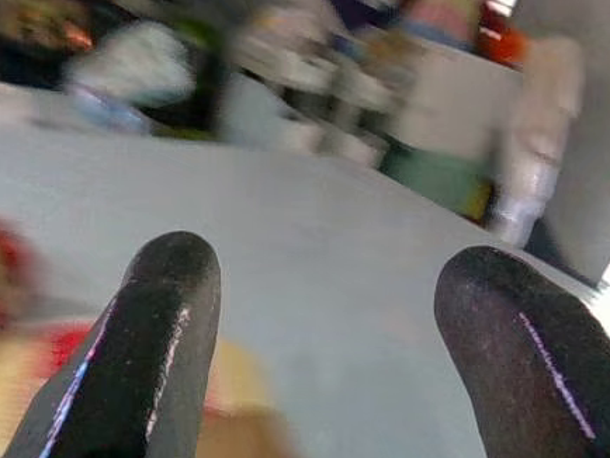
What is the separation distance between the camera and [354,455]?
28.1cm

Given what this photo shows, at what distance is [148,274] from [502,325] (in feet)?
0.17

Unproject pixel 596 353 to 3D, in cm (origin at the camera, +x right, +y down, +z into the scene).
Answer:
(3.5, 1.5, 6.9)

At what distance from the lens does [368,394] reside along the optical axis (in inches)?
13.20

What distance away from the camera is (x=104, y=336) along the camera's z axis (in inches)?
2.65

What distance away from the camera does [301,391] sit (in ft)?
1.03

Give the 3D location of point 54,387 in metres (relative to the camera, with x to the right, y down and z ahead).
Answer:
(-0.028, 0.018, 0.064)

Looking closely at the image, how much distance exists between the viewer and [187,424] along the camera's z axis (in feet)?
0.24

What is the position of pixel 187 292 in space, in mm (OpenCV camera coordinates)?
(-16, 8, 76)

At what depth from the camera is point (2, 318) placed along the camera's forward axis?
27.3 cm

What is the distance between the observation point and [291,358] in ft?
1.12

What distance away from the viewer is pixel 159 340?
67mm

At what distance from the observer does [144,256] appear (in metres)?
0.09
